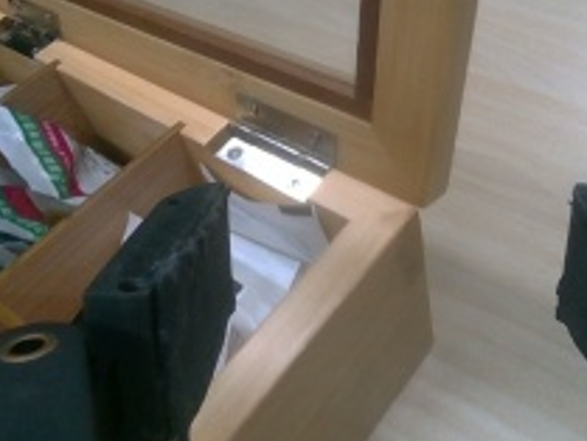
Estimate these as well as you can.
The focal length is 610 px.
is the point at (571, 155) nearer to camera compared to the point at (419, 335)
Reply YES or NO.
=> NO
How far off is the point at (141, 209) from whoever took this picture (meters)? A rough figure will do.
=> 0.19 metres
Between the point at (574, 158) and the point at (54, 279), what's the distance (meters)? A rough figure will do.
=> 0.20 metres
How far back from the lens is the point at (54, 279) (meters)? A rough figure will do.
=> 0.18 metres
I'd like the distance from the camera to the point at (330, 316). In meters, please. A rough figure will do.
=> 0.14 metres
